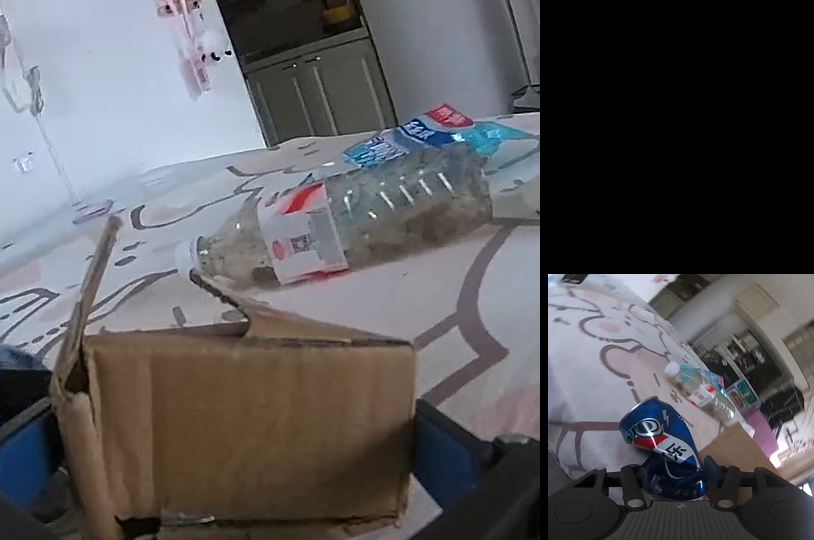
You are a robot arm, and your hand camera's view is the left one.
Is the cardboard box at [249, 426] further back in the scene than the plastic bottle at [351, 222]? No
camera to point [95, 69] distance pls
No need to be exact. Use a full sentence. Measured from the camera, point [95, 69] is 128 cm away.
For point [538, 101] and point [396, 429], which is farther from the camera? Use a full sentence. Of the two, point [538, 101] and point [396, 429], the farther is point [538, 101].
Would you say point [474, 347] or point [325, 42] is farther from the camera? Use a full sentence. Out of point [474, 347] and point [325, 42], the one further from the camera is point [325, 42].
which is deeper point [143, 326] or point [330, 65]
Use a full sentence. Of point [143, 326] and point [330, 65], the more remote from the camera is point [330, 65].
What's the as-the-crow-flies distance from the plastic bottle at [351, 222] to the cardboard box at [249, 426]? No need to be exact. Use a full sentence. distance from the plastic bottle at [351, 222] to the cardboard box at [249, 426] is roughly 28 cm
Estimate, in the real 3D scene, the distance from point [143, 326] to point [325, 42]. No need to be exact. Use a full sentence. The 3D distance between point [143, 326] and point [325, 42] comes to 252 cm.
